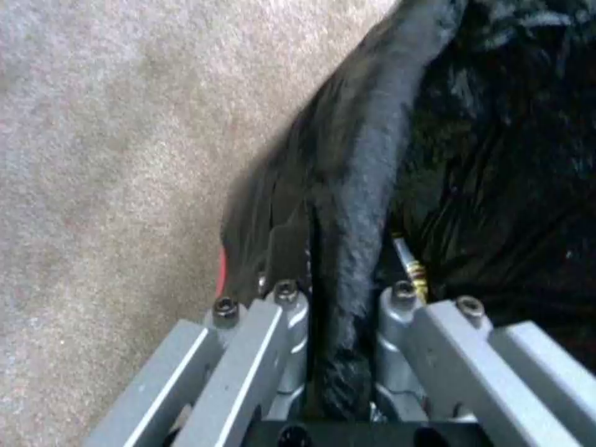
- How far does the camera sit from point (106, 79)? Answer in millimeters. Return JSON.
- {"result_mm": 288}
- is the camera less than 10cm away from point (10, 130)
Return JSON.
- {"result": false}
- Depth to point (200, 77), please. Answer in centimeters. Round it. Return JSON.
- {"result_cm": 33}
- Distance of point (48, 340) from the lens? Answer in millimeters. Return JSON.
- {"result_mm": 240}
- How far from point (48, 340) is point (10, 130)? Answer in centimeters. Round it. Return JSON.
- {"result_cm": 13}
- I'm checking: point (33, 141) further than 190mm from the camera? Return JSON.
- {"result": true}
